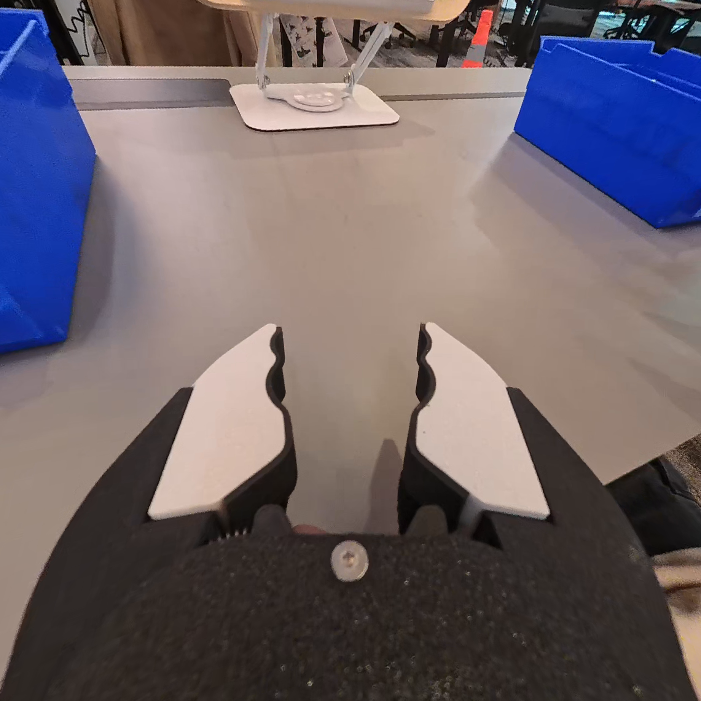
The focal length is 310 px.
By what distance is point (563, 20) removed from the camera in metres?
2.06

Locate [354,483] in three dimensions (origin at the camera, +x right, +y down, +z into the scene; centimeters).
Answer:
(0.3, 6.9, 16.1)

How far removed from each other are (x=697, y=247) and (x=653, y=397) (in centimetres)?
24.5

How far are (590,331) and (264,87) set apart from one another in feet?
1.70

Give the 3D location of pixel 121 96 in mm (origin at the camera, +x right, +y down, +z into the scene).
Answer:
(-312, -347, 421)

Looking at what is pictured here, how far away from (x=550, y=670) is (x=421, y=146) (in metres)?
0.49

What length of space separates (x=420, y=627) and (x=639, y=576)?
0.04m

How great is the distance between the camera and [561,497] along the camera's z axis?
0.06m

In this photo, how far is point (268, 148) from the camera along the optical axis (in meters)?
0.37

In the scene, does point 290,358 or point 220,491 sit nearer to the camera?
point 220,491

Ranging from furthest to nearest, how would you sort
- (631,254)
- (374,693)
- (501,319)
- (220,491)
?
1. (631,254)
2. (501,319)
3. (220,491)
4. (374,693)

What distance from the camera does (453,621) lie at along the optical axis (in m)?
0.04

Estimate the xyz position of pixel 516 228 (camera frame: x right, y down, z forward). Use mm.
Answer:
(172, -125, 312)

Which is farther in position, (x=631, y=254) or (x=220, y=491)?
(x=631, y=254)

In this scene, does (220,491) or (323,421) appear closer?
(220,491)

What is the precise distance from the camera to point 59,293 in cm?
19.5

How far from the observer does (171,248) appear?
0.25m

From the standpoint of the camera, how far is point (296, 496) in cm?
15.5

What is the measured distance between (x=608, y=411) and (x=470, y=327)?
10.1cm

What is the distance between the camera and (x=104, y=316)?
21.0 cm

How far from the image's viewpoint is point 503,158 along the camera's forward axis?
1.342ft

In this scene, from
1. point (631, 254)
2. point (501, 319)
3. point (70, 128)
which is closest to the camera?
point (501, 319)

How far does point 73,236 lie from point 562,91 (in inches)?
21.90
